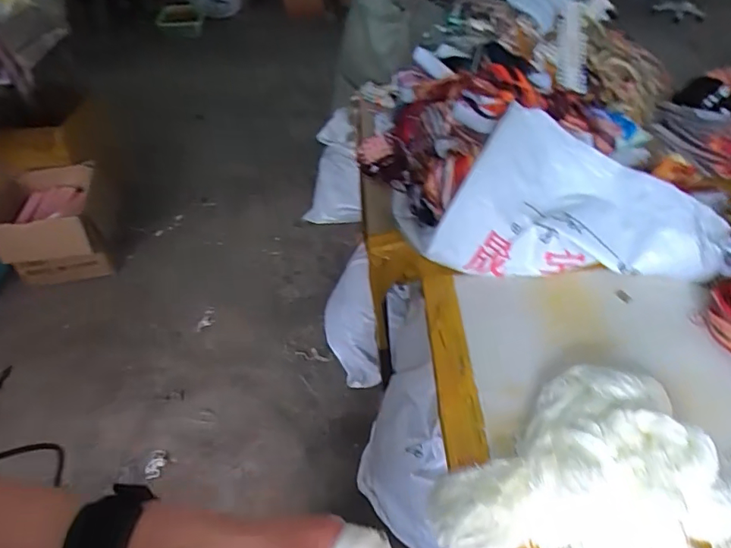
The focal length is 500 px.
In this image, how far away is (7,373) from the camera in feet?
5.344

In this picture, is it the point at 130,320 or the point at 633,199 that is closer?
the point at 633,199

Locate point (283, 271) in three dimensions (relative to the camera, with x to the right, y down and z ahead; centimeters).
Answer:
(-30.5, -0.8, 191.9)

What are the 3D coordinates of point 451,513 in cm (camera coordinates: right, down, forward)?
(10.6, 29.0, 58.8)

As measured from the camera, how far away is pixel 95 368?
160.7 centimetres

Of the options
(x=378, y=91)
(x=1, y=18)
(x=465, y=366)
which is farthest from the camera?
(x=1, y=18)

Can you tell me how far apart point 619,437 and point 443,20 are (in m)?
1.485

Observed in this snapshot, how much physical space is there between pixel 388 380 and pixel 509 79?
29.33 inches

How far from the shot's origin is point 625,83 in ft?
4.194

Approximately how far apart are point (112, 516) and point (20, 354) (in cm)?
168.6

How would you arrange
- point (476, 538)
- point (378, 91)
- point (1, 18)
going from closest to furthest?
point (476, 538), point (378, 91), point (1, 18)

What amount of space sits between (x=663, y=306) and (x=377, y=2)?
157.7 centimetres

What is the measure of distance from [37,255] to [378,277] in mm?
1368

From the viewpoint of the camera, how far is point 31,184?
6.469 feet

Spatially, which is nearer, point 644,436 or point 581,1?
point 644,436

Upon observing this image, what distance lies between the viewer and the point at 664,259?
0.859 m

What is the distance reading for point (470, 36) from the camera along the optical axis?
164.9 centimetres

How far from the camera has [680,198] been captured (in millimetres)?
864

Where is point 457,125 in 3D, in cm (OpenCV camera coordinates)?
(19.3, -30.4, 101.4)

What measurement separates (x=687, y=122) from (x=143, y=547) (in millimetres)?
1572

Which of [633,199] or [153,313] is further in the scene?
[153,313]

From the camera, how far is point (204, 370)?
157.7cm

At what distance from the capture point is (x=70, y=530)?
0.302 meters
